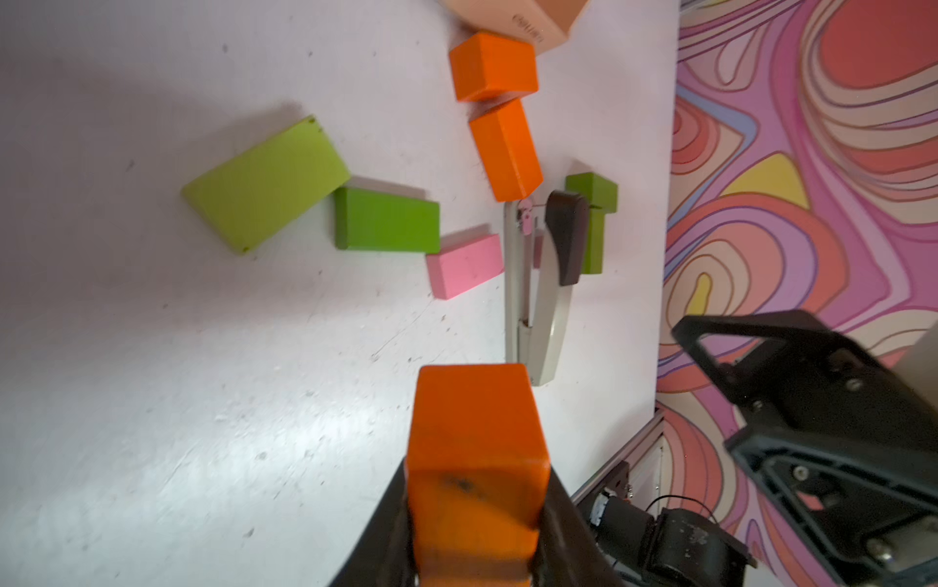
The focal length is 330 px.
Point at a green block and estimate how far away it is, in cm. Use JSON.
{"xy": [259, 190], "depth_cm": 13.5}
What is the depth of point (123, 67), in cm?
11.6
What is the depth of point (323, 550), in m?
0.180
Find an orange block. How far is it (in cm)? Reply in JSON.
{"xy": [477, 451], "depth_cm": 6.9}
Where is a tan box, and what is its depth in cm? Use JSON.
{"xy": [535, 21], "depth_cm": 21.2}
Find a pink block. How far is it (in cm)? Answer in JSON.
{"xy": [464, 265], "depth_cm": 21.9}
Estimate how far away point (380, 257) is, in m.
0.192
